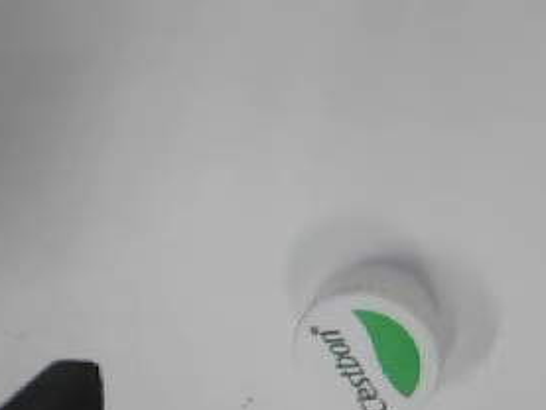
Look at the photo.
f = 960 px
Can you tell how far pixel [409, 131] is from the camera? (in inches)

7.6 in

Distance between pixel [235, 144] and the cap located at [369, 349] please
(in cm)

5.3 cm

